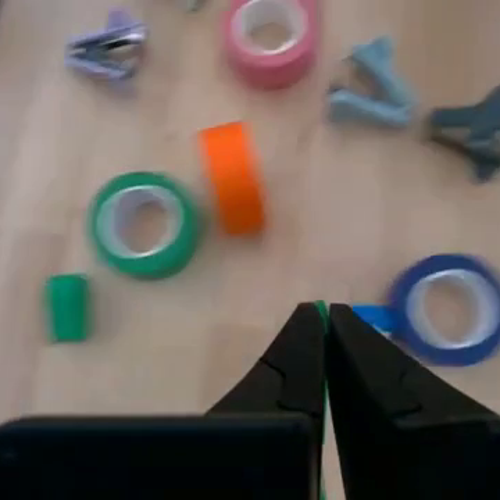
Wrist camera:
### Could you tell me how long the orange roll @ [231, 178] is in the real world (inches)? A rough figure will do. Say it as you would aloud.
Two inches.

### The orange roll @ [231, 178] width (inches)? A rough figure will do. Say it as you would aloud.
One inch.

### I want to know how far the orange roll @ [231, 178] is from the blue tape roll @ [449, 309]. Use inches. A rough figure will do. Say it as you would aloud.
Six inches.

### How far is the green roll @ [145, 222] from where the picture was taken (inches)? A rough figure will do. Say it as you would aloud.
Eleven inches.

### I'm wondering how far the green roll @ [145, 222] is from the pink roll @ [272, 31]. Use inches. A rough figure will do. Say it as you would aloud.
Six inches.

